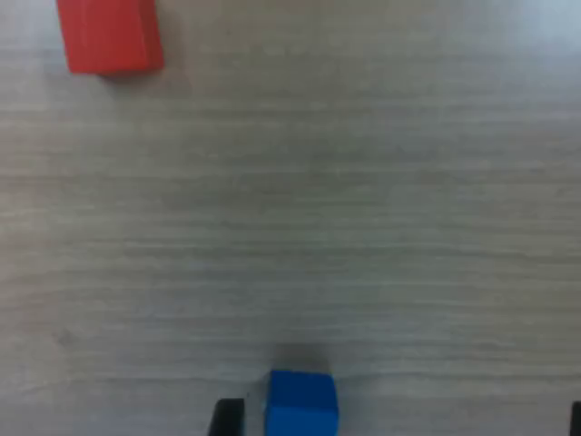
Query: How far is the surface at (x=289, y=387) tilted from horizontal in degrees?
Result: 87
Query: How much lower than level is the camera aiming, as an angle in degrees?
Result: 78
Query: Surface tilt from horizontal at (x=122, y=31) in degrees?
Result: 3
